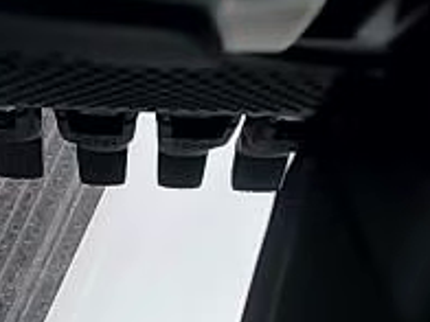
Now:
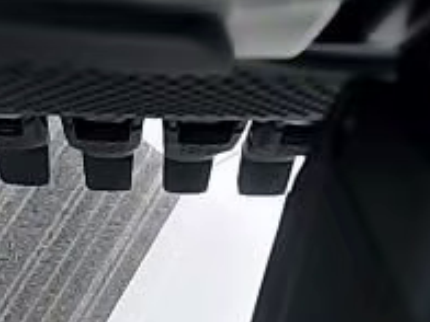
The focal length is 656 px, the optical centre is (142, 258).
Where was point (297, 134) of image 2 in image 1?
on the gripper
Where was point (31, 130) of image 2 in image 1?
on the gripper
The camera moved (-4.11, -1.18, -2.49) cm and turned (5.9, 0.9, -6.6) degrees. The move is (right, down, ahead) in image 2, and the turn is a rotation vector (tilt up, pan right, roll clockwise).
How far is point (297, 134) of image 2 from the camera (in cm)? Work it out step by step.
Same point in image 1: it moves with the camera, so can't triangulate
Depth ≈ 9.6 cm
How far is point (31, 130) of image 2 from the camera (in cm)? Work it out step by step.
Same point in image 1: it moves with the camera, so can't triangulate
Depth ≈ 12.0 cm
